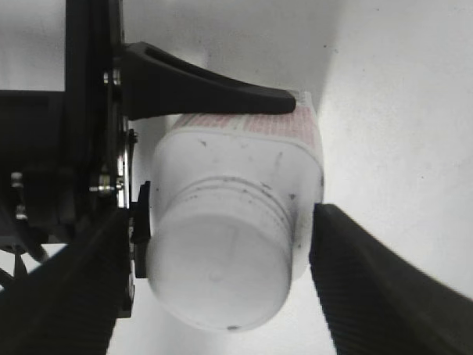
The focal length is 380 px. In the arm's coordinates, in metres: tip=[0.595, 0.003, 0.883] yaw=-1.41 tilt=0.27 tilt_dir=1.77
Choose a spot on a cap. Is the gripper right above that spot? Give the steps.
Cap: at (223, 273)
Going straight down, the gripper lands at: (220, 233)
Error right in the image ≈ 0.006 m
Error up in the image ≈ 0.005 m (measured parallel to the ground, though from here the point appears below the landing spot)
Image right, in the arm's axes = (cos(yaw), sin(yaw)) = (cos(-1.41), sin(-1.41)) = (0.160, -0.987)
Image up, in the arm's axes = (-sin(yaw), cos(yaw)) = (0.987, 0.160)
Move = error right × image right + error up × image up = 0.006 × (0.160, -0.987) + 0.005 × (0.987, 0.160) = (0.006, -0.005) m
Goal = tip + move = (0.595, 0.003) + (0.006, -0.005) = (0.601, -0.002) m
Length of the move = √(0.006² + (-0.005)²) = 0.008 m
Lined up (within 0.02 m)? 0.008 < 0.02, so yes
